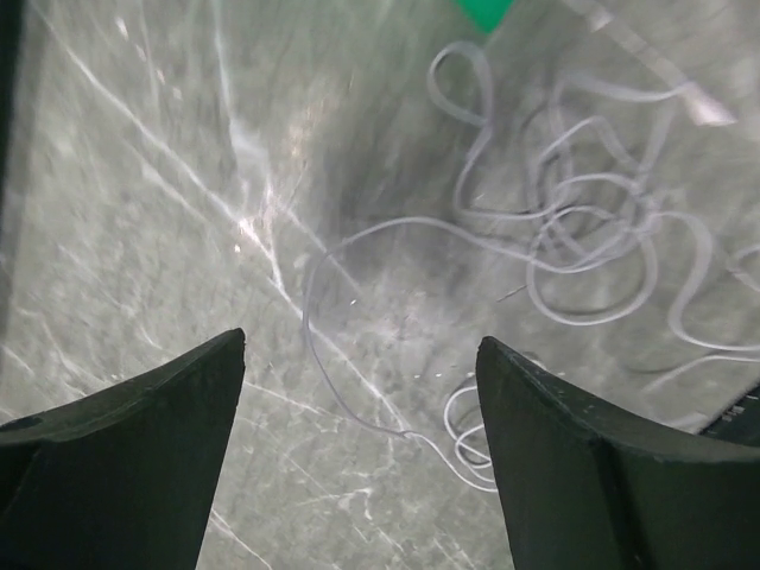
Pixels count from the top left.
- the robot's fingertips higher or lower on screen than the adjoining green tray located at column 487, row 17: Lower
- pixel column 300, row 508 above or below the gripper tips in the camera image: Below
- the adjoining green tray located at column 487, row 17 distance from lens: 0.14 meters
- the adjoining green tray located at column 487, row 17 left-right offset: Right 0.04 meters
